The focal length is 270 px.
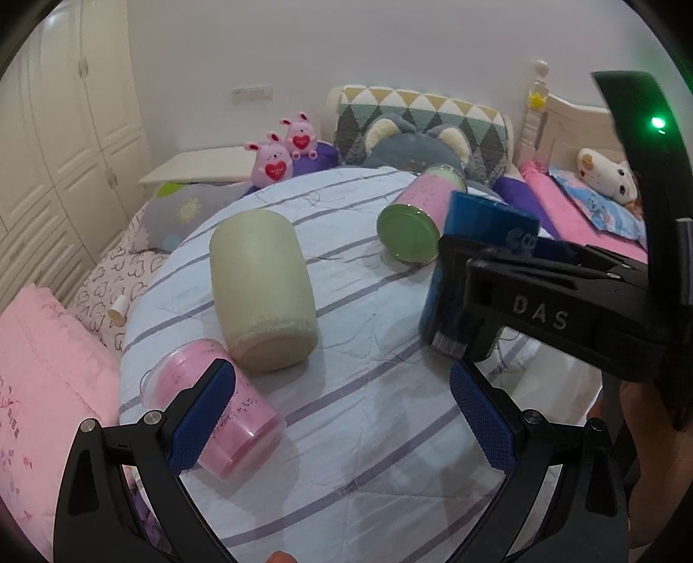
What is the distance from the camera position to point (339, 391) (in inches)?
6.78

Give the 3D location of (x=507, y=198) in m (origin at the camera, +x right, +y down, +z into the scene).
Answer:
(0.531, -0.274, 0.693)

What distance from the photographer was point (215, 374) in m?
0.093

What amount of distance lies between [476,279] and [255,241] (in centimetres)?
14.4

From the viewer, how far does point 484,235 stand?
0.132 m

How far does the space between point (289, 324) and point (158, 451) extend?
0.105 m

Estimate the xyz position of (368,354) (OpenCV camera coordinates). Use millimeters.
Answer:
(21, 52, 192)

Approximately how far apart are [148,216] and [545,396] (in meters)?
1.317

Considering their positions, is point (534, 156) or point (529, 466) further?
point (534, 156)

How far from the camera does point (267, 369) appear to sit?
0.174 meters

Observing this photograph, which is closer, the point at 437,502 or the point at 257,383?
the point at 437,502

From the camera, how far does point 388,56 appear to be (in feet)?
2.502

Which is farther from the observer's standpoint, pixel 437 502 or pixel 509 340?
pixel 509 340

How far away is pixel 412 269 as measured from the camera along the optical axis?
0.835 feet

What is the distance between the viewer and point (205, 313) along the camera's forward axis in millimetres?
215

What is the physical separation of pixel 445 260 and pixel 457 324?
0.143 feet

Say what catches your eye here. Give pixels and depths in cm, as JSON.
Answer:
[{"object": "green-lidded jar", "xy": [415, 221], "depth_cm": 22.4}, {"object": "pale green cup", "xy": [262, 295], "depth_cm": 15.5}, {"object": "pink cup", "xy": [242, 419], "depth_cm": 11.2}, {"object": "round striped table", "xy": [368, 415], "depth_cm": 16.0}]

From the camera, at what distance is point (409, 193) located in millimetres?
238
